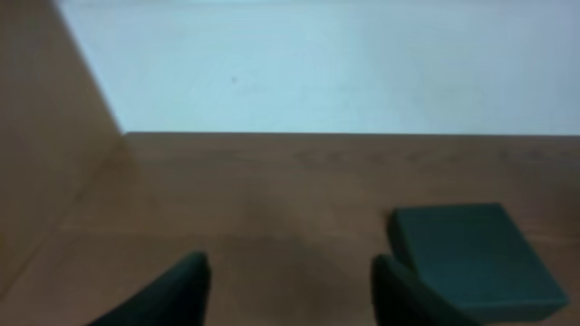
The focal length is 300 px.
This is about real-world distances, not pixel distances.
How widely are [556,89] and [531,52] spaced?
0.473ft

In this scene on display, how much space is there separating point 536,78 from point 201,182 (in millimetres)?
861

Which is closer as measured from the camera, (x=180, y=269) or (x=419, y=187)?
(x=180, y=269)

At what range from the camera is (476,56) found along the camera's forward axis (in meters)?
0.68

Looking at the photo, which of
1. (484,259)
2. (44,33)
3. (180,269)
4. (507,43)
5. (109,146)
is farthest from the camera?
(109,146)

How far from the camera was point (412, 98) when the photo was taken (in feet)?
2.50

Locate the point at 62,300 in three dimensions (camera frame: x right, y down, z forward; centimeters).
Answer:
(-41.2, 24.6, 52.2)

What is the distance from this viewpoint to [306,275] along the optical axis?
541mm

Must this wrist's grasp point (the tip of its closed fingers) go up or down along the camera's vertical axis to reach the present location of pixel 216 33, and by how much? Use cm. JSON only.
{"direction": "up", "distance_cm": 33.3}

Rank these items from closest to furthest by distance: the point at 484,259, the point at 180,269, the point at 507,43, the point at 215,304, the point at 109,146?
the point at 180,269 < the point at 484,259 < the point at 215,304 < the point at 507,43 < the point at 109,146

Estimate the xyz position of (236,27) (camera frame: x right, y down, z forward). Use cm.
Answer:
(-12.7, -30.7, 66.3)

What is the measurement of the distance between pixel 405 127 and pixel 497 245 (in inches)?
16.55

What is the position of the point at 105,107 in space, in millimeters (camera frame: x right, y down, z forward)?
(-503, -151, 786)

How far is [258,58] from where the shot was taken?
0.71 meters

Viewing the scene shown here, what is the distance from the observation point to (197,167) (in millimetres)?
767

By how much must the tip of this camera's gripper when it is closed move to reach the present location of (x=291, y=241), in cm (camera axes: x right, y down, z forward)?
(-0.1, 12.4, 50.0)

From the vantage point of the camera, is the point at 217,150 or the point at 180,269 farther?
the point at 217,150

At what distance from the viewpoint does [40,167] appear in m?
0.59

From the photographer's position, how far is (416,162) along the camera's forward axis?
2.455ft

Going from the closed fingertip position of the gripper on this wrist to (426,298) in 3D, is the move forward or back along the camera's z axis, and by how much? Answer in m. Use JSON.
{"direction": "back", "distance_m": 0.031}

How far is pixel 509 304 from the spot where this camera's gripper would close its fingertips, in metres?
0.48

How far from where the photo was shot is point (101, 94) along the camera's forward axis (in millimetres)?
770

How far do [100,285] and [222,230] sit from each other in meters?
0.24

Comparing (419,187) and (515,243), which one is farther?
(419,187)

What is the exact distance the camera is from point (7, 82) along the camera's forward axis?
0.53 metres

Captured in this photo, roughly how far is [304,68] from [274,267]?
465mm

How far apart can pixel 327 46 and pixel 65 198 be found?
0.69 metres
